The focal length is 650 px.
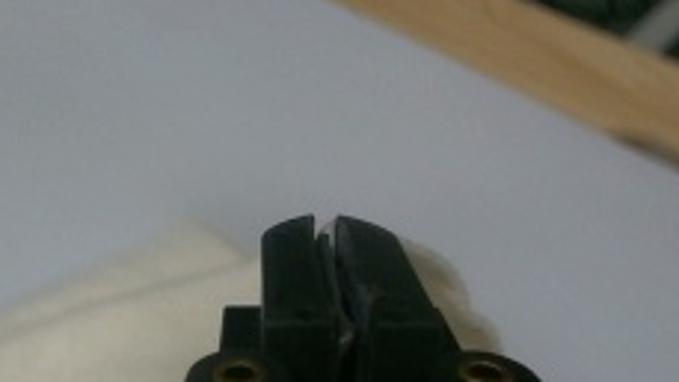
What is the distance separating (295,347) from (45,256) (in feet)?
0.596

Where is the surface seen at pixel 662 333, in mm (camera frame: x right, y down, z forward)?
(107, 48, 226)

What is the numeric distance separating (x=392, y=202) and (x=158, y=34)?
155 mm

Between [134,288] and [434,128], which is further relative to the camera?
[434,128]

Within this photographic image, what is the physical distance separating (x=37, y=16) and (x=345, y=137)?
184 millimetres

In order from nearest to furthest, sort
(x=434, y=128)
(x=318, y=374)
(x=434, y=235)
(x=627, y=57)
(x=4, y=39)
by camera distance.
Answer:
(x=318, y=374), (x=434, y=235), (x=434, y=128), (x=4, y=39), (x=627, y=57)

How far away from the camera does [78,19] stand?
33.0cm

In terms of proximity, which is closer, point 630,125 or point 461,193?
point 461,193

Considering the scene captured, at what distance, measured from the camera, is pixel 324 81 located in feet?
0.997

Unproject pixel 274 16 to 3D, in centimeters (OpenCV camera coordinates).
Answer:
(-3.4, -9.0, 33.8)

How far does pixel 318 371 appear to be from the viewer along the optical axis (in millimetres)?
80

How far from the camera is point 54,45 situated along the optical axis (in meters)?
0.313

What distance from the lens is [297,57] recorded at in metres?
0.315

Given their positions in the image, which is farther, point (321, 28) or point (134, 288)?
point (321, 28)

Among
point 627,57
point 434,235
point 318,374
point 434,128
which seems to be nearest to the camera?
point 318,374

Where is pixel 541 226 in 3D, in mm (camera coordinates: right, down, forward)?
(75, 14, 254)

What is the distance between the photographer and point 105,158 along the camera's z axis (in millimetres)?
263

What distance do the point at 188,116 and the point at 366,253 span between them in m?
0.201

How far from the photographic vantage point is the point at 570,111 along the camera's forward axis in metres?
0.334

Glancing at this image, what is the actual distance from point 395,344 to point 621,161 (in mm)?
231

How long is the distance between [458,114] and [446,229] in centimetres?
6.7

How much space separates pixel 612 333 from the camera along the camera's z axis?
224 millimetres

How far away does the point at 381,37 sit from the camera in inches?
13.00
